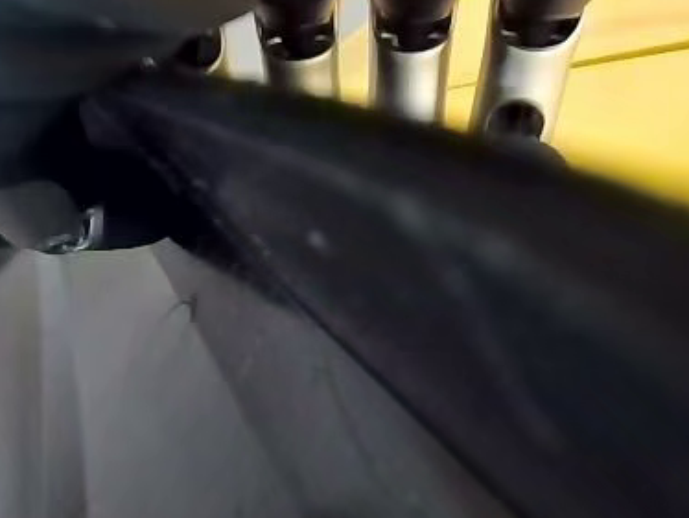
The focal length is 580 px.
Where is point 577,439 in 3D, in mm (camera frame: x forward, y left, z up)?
(87, -34, -26)

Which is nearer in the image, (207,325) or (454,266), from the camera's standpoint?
(454,266)

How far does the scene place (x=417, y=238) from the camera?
69 mm

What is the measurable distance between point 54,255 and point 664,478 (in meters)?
0.114

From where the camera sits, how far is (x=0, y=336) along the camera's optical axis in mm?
122

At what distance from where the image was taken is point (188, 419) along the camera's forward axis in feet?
0.303

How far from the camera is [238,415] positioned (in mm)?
88

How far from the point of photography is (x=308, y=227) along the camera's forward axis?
86mm

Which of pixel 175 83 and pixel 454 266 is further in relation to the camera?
pixel 175 83

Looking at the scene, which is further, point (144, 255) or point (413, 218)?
point (144, 255)

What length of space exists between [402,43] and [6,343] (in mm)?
100

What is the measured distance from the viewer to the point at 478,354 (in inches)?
2.96

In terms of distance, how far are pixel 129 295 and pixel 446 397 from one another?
0.067 m

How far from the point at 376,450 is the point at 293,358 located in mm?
20

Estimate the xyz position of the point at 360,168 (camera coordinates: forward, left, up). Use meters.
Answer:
(0.074, -0.002, 0.012)

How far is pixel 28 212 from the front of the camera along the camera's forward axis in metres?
0.094

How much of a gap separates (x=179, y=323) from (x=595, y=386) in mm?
68

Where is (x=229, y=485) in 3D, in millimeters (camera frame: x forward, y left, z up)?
(83, 17, -32)

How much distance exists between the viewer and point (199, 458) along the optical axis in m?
0.088

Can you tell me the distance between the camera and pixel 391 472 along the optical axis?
0.073 meters
